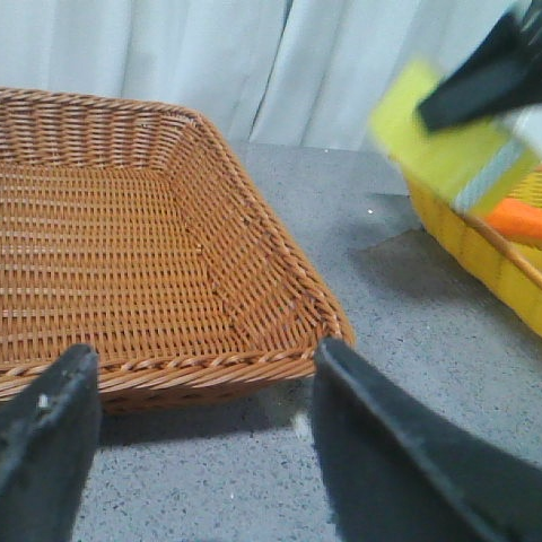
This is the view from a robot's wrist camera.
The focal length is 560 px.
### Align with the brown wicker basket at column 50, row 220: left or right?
left

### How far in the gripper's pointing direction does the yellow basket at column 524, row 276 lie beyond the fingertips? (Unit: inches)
Approximately 11.2 inches.

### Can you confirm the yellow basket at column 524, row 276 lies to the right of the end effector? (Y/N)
Y

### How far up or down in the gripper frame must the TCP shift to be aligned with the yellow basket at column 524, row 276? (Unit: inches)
Move 3.7 inches down.

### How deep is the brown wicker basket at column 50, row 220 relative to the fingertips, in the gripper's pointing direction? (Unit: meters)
The brown wicker basket at column 50, row 220 is 0.310 meters ahead.

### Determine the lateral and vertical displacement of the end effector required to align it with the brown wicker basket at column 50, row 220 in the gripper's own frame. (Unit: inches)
You'd move 4.5 inches left and 2.3 inches down.

